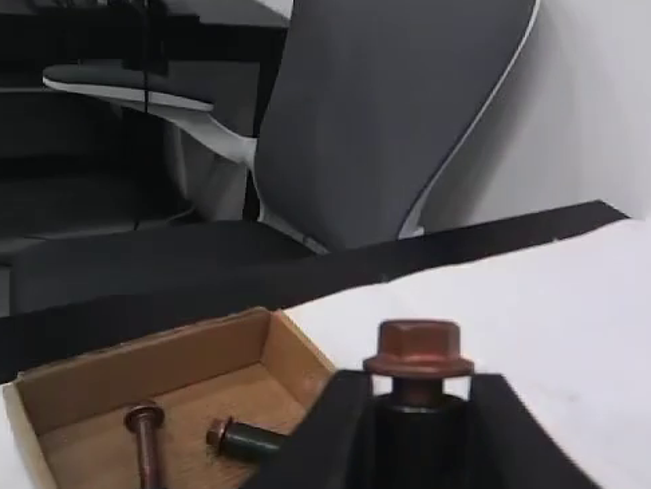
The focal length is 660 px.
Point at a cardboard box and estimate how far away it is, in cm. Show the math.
Location: (40, 402)
Edge pixels: (40, 484), (331, 365)
Size in the image = √((331 − 40)² + (484 − 365)²) = 314 px
True size ≈ 15.4 cm
Distance from the camera = focal length × true size ÷ size in the image = 660 × 15.4 ÷ 314 = 32.4 cm
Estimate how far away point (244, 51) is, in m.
1.251
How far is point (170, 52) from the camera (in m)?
1.173
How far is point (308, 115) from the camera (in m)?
1.050
